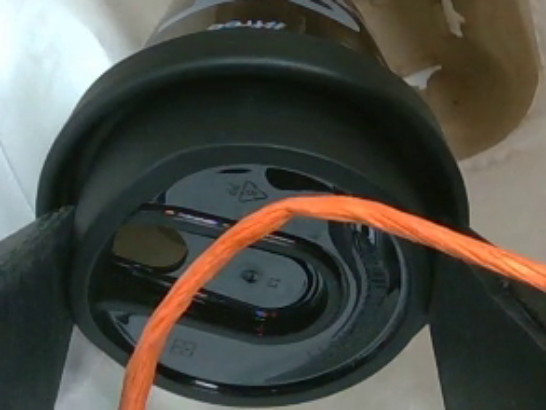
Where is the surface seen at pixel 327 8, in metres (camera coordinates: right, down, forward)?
(0.013, -0.046, 0.169)

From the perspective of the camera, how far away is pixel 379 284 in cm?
14.0

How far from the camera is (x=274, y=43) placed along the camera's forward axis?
0.417 ft

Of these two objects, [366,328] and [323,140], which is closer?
[323,140]

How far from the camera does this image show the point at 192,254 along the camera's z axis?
14.0cm

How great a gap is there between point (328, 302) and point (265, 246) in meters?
0.018

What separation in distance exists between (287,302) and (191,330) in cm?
2.0

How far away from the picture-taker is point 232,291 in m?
0.148

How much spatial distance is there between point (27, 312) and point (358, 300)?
6.1cm

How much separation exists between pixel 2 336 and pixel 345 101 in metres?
0.067

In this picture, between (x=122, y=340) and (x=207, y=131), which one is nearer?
(x=207, y=131)

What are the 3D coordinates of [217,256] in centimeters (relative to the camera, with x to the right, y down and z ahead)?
(-1.0, 0.9, 13.0)

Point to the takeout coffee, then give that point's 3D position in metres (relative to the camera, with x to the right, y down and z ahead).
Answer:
[226, 146], at (-0.008, -0.010, 0.119)

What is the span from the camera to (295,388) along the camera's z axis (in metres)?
0.160

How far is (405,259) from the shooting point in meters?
0.135

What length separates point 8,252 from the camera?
119mm

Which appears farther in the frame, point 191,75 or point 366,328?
point 366,328

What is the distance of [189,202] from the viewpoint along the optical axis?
0.131 metres
